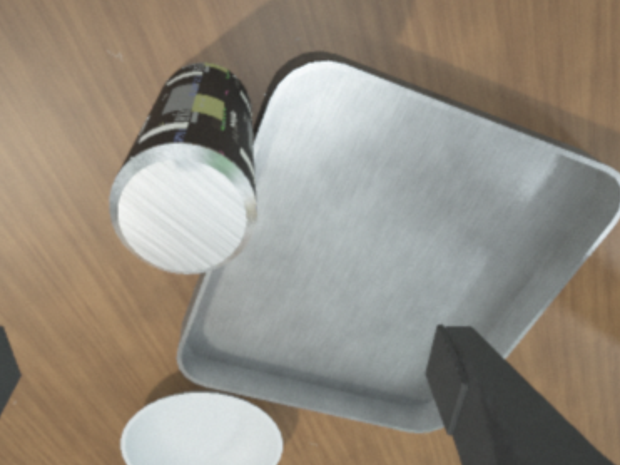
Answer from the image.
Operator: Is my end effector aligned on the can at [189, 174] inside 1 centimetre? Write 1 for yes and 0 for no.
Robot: 0
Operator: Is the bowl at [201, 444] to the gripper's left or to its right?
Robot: Left
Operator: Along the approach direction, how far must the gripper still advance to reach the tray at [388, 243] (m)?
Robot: 0.20 metres
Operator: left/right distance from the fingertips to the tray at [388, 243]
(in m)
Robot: 0.10 metres right
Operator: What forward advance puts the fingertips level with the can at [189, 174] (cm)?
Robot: 7 centimetres
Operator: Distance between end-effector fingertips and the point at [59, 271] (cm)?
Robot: 26 centimetres
